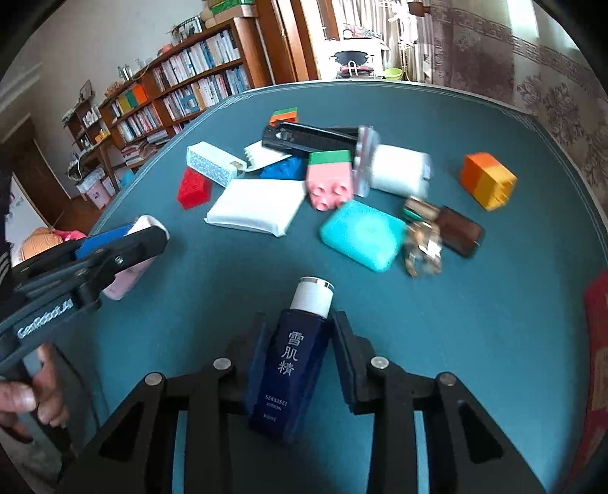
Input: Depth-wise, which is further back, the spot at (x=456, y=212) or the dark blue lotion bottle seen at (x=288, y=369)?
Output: the spot at (x=456, y=212)
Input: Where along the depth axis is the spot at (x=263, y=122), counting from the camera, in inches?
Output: 12.1 in
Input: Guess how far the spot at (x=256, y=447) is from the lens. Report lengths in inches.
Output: 3.6 in
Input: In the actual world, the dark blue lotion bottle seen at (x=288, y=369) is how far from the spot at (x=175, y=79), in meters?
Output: 1.728 m
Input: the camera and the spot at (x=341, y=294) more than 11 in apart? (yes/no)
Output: no
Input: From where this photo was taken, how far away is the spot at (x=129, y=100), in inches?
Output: 45.7 in
